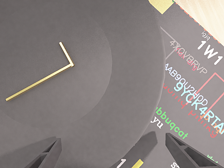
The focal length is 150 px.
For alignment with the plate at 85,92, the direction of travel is left.
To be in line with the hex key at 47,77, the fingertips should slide 7.2 centimeters to the left.
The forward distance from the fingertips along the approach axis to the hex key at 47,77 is 2.5 centimeters.
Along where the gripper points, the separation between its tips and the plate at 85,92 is 2.4 centimeters.
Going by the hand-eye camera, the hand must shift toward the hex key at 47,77 up.
